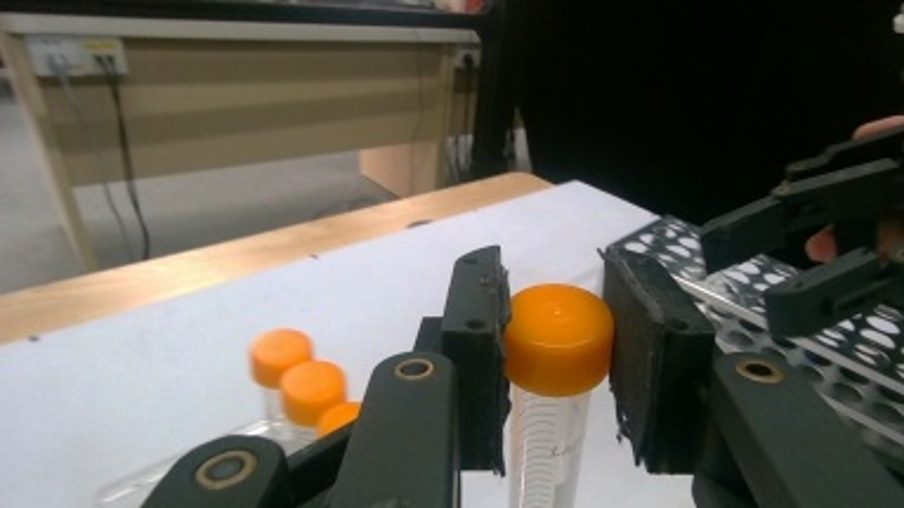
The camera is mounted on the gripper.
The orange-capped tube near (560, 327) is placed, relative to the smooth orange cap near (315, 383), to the right in this shot.
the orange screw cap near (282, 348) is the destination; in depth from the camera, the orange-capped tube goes farther
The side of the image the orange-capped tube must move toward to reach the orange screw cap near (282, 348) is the left.
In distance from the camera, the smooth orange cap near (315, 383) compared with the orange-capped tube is farther.
